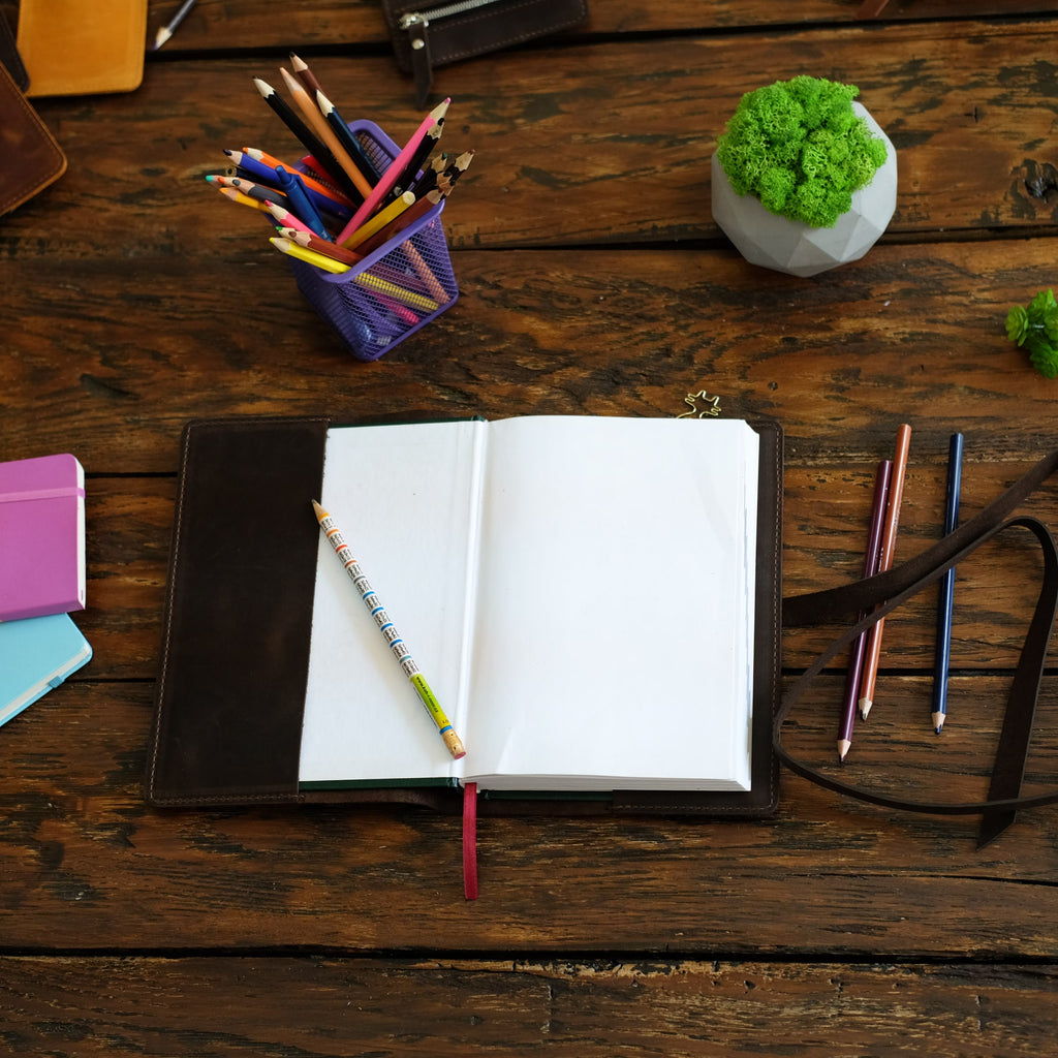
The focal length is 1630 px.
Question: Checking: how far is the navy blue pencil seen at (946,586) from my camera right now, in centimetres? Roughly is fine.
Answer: 87

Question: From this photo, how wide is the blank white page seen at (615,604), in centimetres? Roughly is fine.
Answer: 15

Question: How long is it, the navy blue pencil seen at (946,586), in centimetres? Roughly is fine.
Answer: 16

